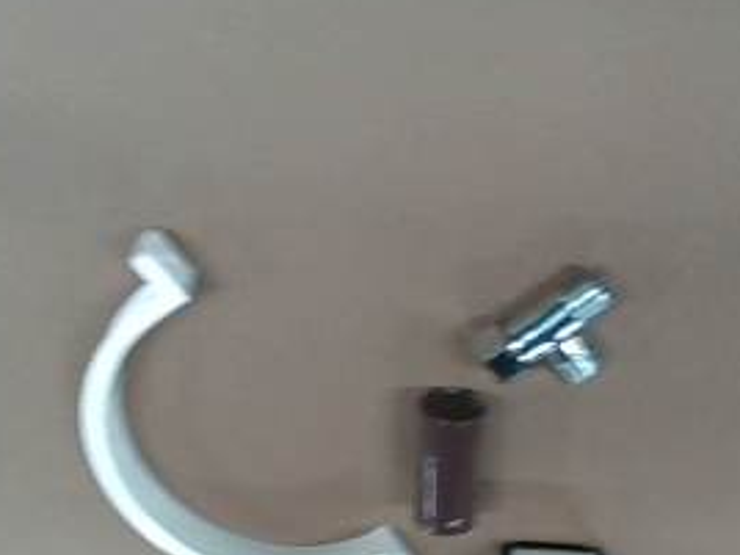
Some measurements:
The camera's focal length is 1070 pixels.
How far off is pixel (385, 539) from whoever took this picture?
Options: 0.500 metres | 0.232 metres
0.500 metres
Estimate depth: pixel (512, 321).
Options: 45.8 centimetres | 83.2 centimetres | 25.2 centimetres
45.8 centimetres
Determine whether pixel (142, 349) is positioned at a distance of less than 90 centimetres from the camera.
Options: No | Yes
Yes
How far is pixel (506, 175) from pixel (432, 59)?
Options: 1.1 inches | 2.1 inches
2.1 inches
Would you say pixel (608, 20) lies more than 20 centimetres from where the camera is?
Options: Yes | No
Yes
